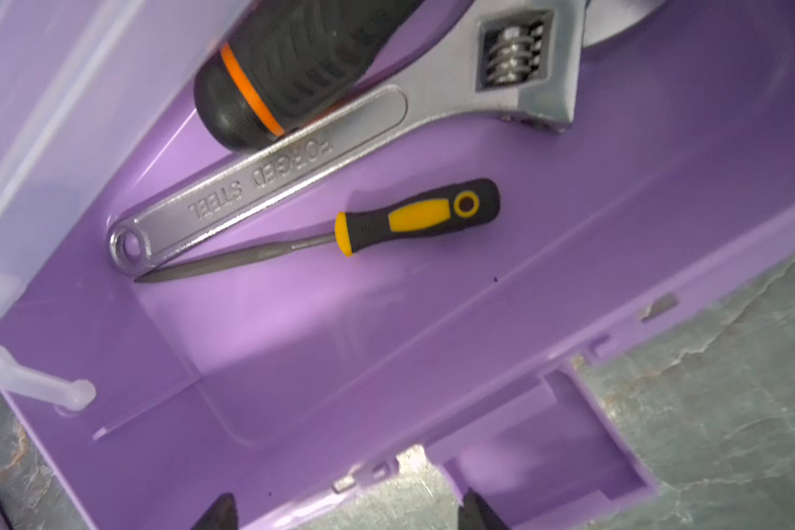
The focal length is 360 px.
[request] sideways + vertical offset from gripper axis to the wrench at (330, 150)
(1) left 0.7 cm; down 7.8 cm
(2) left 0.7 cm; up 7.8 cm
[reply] 2
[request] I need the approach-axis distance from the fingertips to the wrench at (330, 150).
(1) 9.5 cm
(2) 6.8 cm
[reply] 1
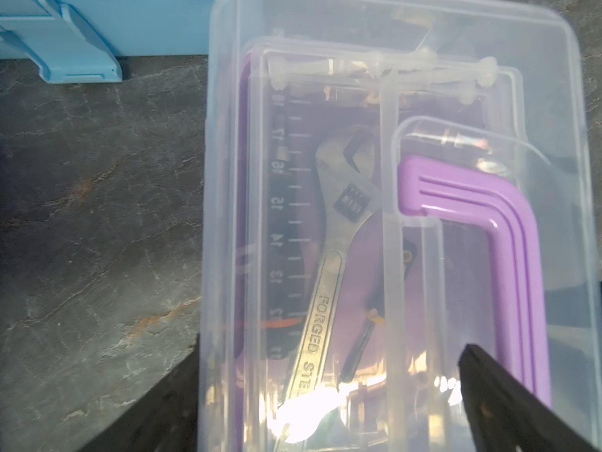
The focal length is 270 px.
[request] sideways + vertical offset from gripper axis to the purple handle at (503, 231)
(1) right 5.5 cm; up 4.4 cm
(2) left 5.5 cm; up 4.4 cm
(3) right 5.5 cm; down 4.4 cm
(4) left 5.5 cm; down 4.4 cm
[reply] 1
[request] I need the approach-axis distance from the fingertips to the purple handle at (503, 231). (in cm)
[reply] 1.1 cm.
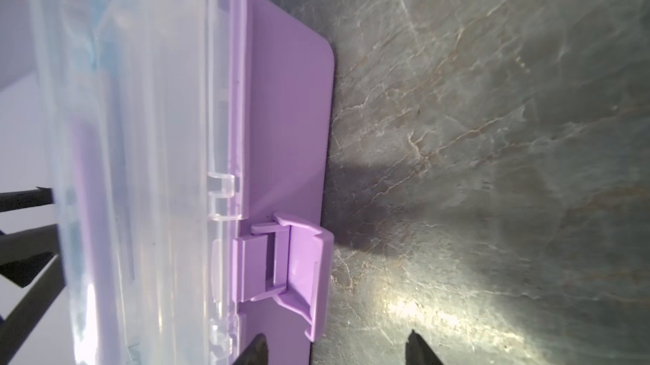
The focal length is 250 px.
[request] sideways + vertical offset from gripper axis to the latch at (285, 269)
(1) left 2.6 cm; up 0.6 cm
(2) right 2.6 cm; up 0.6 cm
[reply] 1
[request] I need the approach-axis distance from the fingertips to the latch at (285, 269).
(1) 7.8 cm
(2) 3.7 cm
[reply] 2
